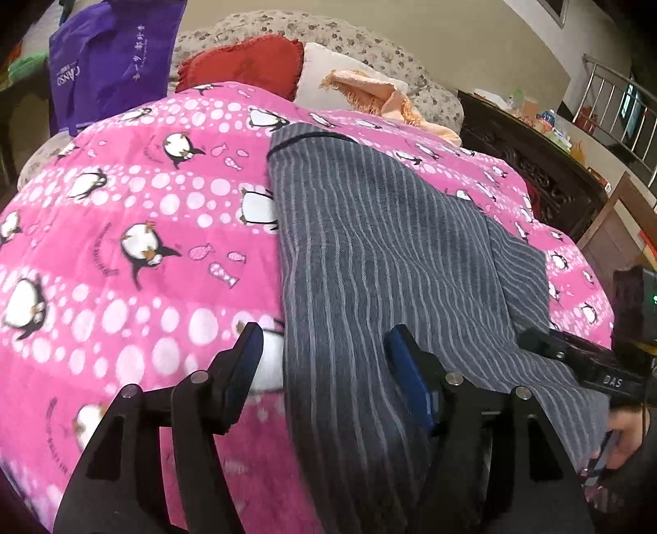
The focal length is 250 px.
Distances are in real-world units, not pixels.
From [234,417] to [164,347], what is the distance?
6.9 cm

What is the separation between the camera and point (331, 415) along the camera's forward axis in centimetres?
9.6

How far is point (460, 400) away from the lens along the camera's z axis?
0.06m

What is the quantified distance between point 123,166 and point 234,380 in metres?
0.25

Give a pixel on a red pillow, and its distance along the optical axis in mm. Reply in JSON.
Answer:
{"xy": [246, 62], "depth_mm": 595}

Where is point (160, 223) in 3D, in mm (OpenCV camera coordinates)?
(-129, -36, 167)

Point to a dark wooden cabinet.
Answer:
[534,164]

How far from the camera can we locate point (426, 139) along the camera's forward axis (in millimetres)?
451

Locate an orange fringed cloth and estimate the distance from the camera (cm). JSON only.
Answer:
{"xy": [378, 95], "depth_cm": 64.1}

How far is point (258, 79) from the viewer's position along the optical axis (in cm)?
63.3

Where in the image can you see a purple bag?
(111, 58)

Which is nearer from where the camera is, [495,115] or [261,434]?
[261,434]

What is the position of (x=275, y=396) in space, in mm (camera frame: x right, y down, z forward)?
(-24, 64, 113)

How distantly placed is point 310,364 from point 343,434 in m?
0.04

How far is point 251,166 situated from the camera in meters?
0.23

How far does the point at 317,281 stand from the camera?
0.14 m

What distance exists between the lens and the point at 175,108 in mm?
257

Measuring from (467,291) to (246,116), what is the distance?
1.015ft

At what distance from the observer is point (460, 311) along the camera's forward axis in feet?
0.49

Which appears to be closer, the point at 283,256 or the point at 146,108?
the point at 283,256

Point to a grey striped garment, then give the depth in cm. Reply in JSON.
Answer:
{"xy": [370, 263], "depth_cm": 15.3}

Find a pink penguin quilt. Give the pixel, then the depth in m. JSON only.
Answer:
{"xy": [123, 230], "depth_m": 0.149}

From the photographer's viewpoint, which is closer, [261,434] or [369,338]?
[261,434]
